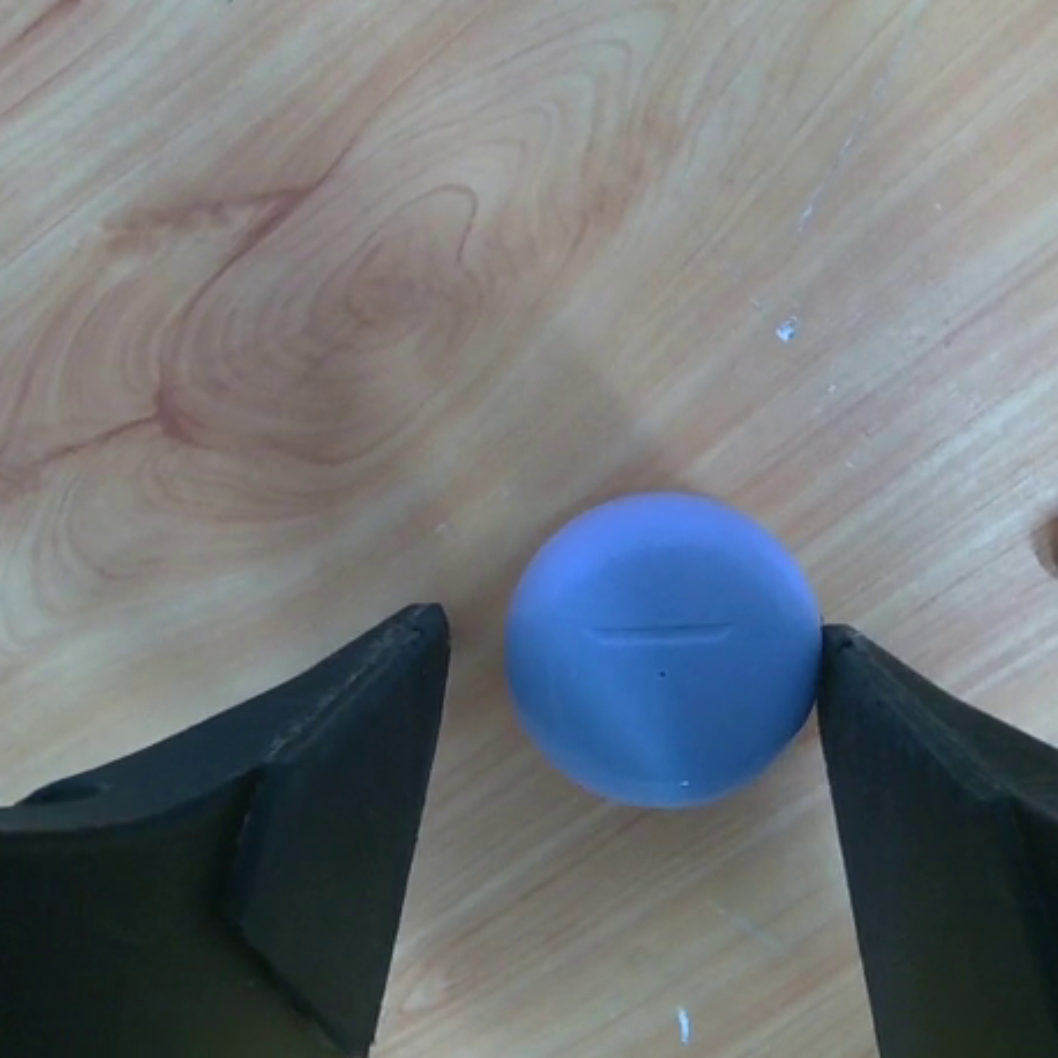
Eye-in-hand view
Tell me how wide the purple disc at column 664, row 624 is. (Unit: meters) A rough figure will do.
0.05
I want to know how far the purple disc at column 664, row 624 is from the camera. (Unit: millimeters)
131
